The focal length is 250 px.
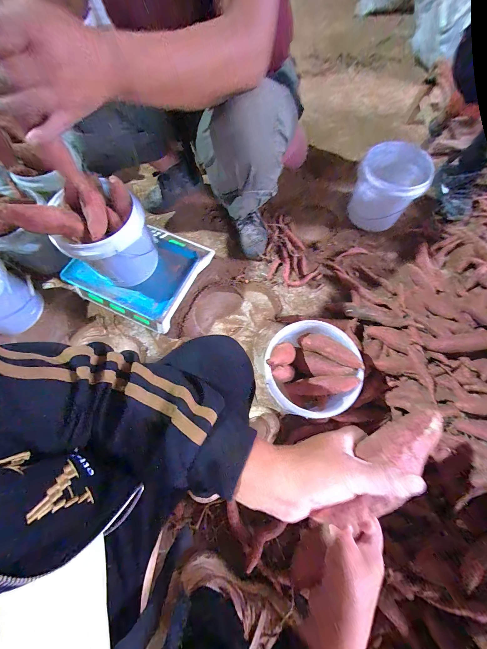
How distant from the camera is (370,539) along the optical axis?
0.282 m

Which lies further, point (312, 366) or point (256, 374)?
point (256, 374)

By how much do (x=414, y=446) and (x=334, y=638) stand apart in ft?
0.606

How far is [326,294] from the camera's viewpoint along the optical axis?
781 millimetres

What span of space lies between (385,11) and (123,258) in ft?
6.496

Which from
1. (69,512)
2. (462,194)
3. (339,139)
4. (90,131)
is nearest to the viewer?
(69,512)

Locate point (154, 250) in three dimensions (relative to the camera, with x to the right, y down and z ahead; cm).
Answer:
(-22.9, -19.0, 63.7)

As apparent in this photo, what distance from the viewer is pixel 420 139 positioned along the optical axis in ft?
3.181

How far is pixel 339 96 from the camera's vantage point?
1.085 metres

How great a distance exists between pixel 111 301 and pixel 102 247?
7.45 inches

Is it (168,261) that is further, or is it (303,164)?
(303,164)

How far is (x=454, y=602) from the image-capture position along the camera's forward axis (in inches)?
16.93

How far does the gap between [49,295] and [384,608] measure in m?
1.173

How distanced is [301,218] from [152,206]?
0.553m

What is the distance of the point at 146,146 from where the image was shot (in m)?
0.696

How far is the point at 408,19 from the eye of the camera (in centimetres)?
129.4

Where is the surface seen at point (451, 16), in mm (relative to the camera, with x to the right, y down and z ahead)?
(867, -1287, 1029)

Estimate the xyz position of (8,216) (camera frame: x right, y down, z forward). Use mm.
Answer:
(-433, -198, 455)

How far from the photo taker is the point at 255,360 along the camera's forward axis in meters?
0.732

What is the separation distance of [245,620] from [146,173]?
121.4 cm

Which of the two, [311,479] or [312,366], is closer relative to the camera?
[311,479]

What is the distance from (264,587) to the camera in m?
0.495

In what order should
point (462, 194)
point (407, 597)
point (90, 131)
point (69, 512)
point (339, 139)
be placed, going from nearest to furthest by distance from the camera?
point (69, 512)
point (407, 597)
point (90, 131)
point (462, 194)
point (339, 139)
